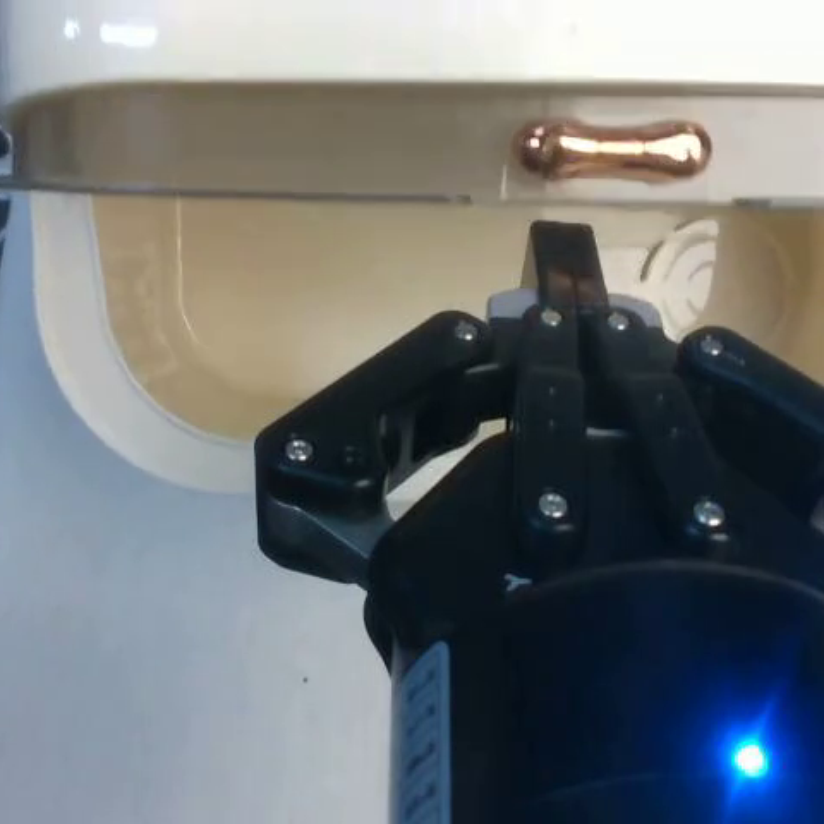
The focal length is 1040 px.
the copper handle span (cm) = 5
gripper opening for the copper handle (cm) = 1
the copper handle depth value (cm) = 24
